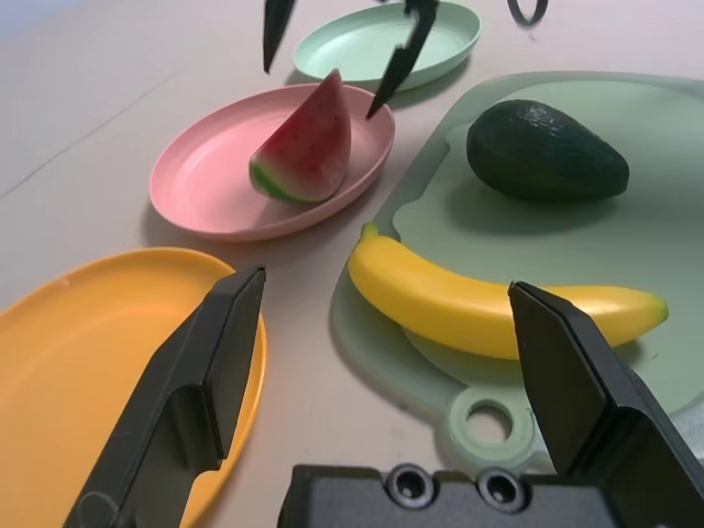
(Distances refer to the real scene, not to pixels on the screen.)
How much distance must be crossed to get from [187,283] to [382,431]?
0.481 feet

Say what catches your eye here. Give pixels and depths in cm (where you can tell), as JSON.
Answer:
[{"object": "watermelon wedge", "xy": [310, 142], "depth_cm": 25.5}, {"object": "pink plate", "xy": [209, 183], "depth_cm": 33.2}, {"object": "mint green plate", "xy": [386, 43]}]

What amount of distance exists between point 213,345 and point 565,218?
0.22 m

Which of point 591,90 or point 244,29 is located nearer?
point 591,90

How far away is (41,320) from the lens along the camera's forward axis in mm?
255

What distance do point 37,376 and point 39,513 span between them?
79mm

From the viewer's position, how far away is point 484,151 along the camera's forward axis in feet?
0.77

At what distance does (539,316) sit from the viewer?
0.347 feet

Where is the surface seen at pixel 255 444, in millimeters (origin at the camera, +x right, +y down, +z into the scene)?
(-43, 80, 194)

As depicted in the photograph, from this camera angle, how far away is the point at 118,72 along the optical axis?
0.56 m

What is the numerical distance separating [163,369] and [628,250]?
22.7 centimetres

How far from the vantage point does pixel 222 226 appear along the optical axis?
29.5 centimetres

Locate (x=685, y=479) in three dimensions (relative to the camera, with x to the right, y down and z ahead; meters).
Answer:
(0.052, 0.033, 0.067)

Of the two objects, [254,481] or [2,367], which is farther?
[2,367]

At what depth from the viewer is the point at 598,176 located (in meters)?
0.22

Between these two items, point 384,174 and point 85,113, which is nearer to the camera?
point 384,174

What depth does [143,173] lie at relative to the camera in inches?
14.70

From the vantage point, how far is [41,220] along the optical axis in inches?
14.13
